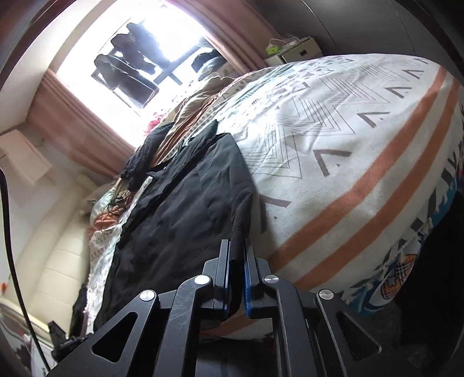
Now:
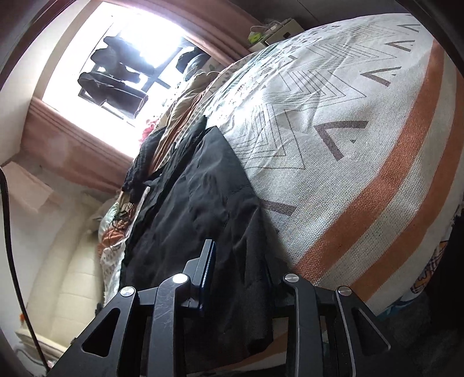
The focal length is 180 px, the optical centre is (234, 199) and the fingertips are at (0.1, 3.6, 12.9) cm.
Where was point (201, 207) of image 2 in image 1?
[214, 199]
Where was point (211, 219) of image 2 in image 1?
[222, 206]
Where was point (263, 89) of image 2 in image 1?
[276, 110]
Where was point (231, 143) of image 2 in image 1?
[243, 151]
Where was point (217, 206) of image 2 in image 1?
[228, 198]
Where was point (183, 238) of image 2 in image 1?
[196, 223]
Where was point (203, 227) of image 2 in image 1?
[216, 213]
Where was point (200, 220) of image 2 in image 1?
[213, 207]
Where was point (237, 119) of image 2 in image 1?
[250, 132]
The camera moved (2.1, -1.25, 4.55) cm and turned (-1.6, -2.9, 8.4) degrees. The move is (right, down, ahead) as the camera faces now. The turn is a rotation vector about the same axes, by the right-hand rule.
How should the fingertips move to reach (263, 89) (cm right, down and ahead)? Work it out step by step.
Match in image 1: (276, 110)
Lens distortion: too large to triangulate
Estimated depth ≈ 22.7 cm
Right of the camera ≈ 4.3 cm
Down from the camera ≈ -16.2 cm
From the fingertips = (right, down, depth) - fingertips = (4.3, -16.2, 22.7) - (0.1, 3.6, 12.9) = (4.2, -19.8, 9.8) cm
Between the fingers? no
